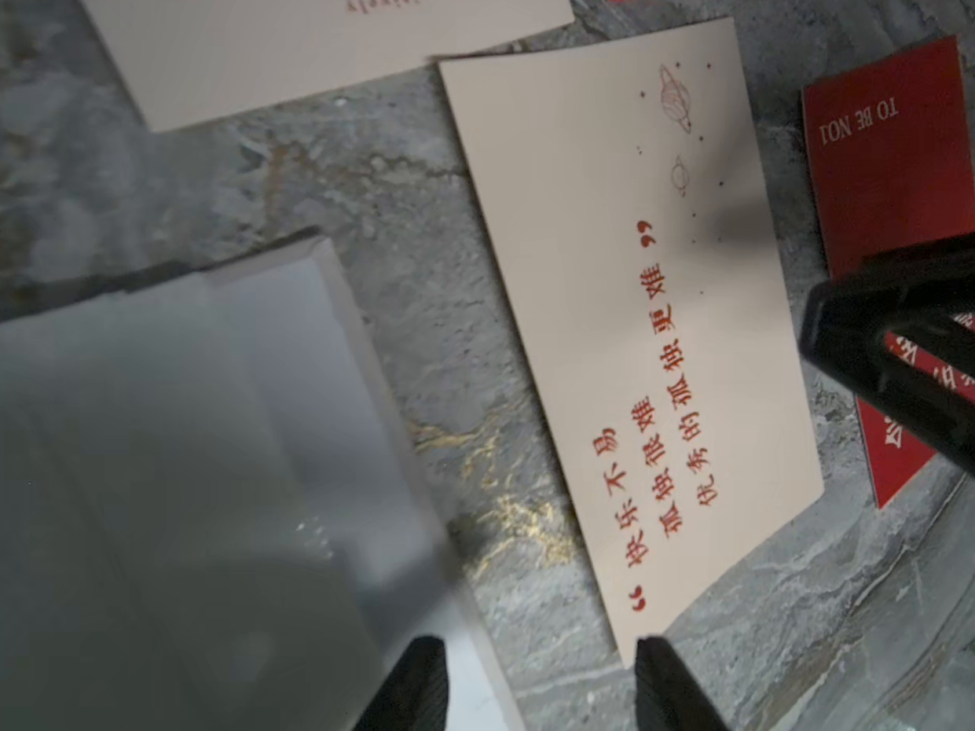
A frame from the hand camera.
A mislabeled point sits on the cream card located at (606, 134) although it was supposed to mark the red card located at (884, 118). Is the mistake an offset to the left or right?
left
Which border of the frame, right or left, lies furthest from the red card located at (884, 118)?
left
